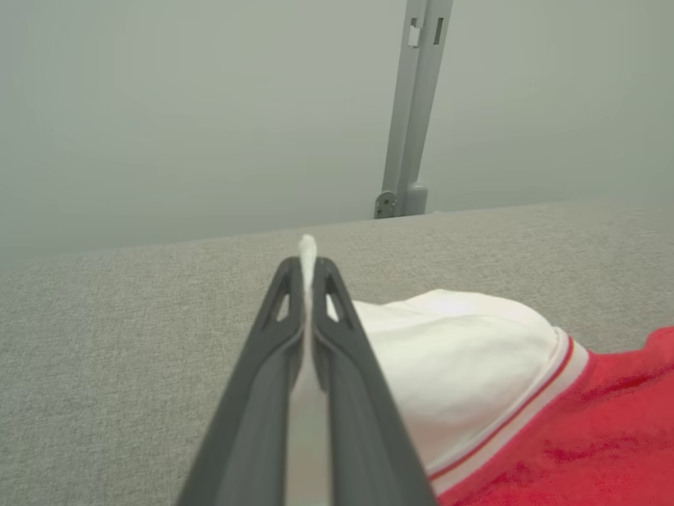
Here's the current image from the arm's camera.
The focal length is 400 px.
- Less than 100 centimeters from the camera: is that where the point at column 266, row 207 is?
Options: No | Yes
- Yes
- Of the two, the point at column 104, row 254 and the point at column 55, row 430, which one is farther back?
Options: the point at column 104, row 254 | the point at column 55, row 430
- the point at column 104, row 254
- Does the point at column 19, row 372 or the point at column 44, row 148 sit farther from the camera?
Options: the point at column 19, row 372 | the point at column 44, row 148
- the point at column 44, row 148
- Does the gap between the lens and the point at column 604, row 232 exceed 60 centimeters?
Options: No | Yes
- No
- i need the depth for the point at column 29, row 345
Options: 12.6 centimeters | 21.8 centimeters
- 21.8 centimeters
